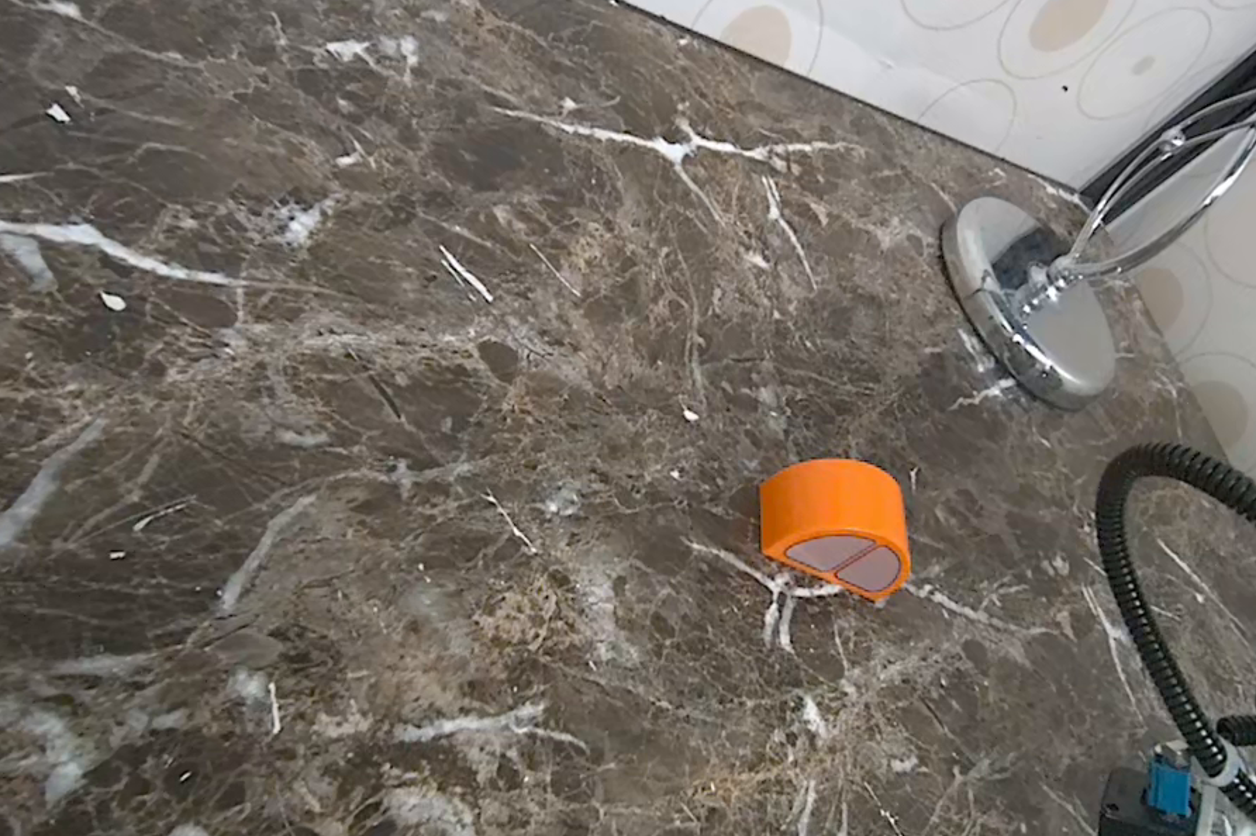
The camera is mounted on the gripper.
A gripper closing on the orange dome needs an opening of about 58 millimetres.
